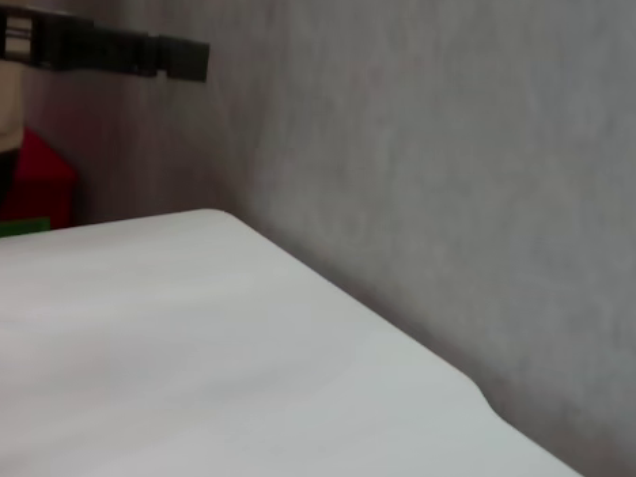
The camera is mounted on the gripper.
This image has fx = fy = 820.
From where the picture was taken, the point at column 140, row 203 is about 117.6 centimeters away.
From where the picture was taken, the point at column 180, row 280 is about 79.9 centimeters away.
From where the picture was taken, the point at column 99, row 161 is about 124.9 centimeters away.
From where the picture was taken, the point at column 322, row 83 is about 86.9 centimeters away.
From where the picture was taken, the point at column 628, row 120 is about 62.3 centimeters away.
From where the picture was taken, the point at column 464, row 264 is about 75.9 centimeters away.
